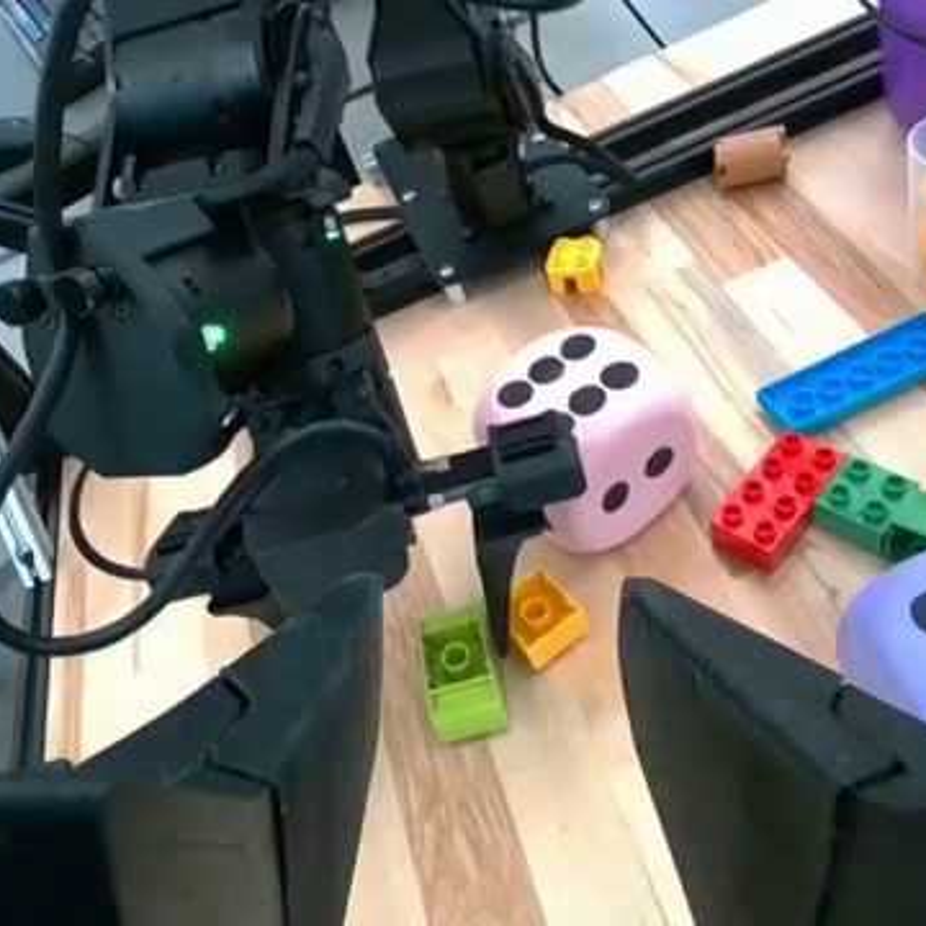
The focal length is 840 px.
Input: If the photo were rotated 90 degrees counterclockwise, would the red block located at <760, 526> appear above or below the pink die located at <587, 374>?
Output: above
Input: From the camera's view, which side of the green block located at <461, 670> faces away from the red block located at <760, 526>, right or left, so a sideways reach there won't hit the red block located at <760, 526>?
Output: left
Input: To put a marker next to the blue block located at <914, 351> on the side farthest from the pink die located at <587, 374>, should it go on the right or left of the blue block located at <914, 351> in the photo?
Output: right
Input: Which side of the green block located at <461, 670>, left or right in the camera view, faces away from the blue block located at <914, 351>?
Output: left
